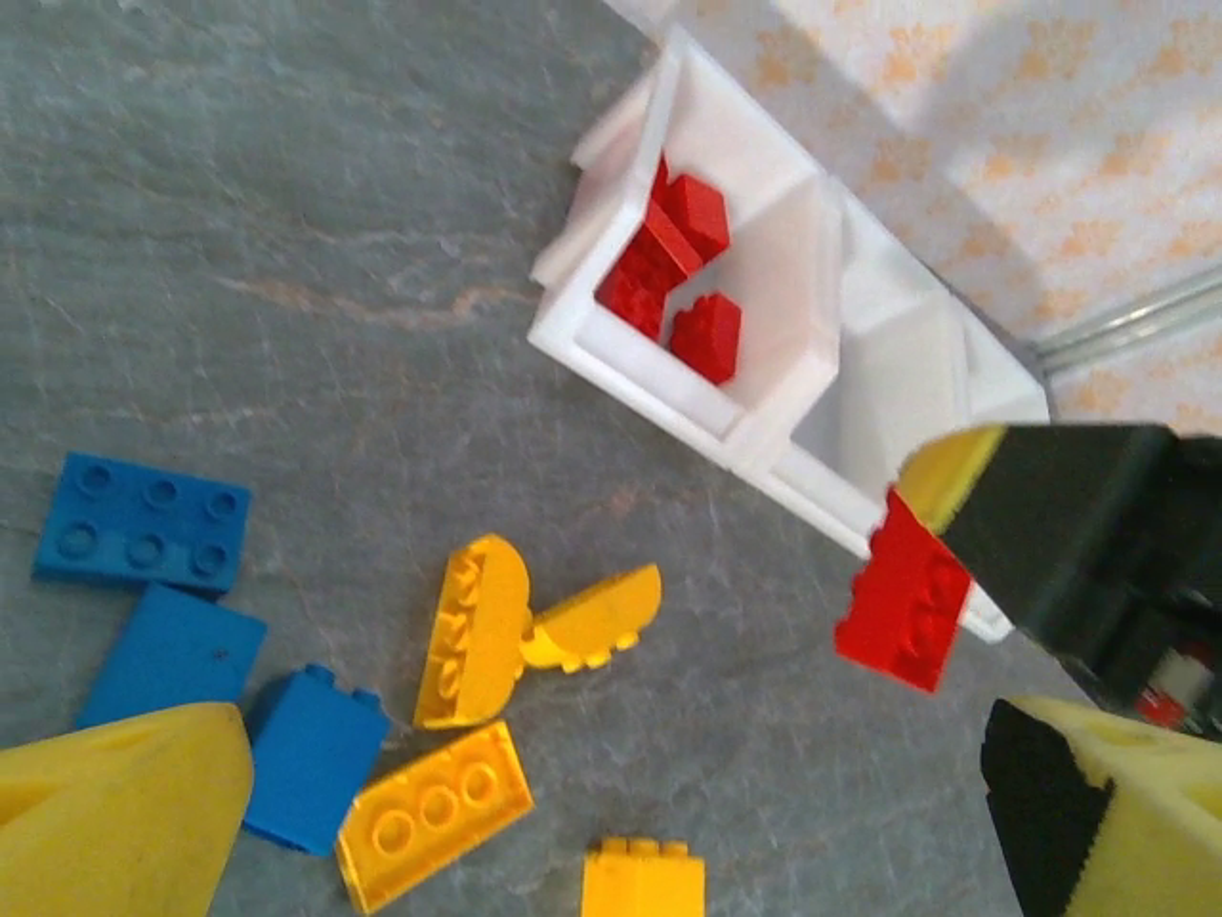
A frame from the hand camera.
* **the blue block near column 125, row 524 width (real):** 31 millimetres.
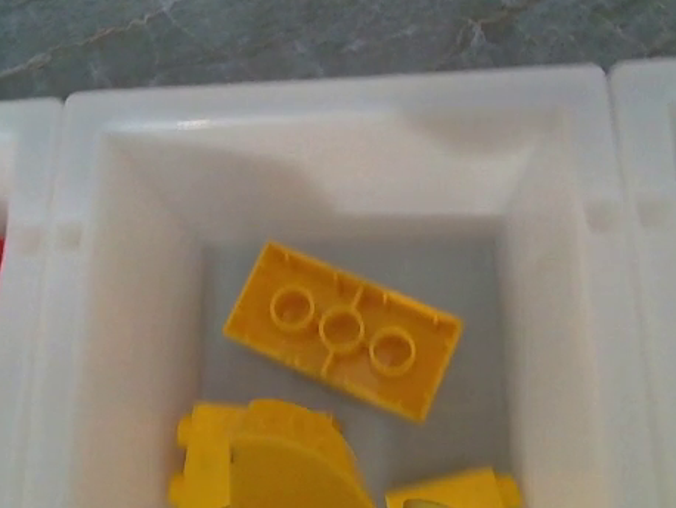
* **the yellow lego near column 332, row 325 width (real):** 31 millimetres.
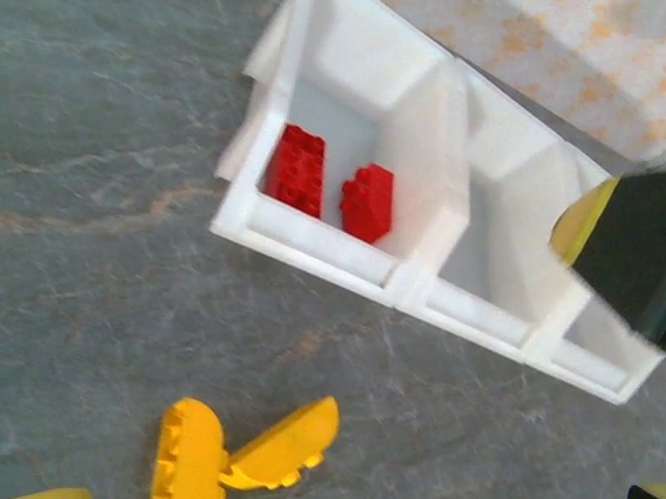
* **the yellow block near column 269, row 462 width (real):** 23 millimetres.
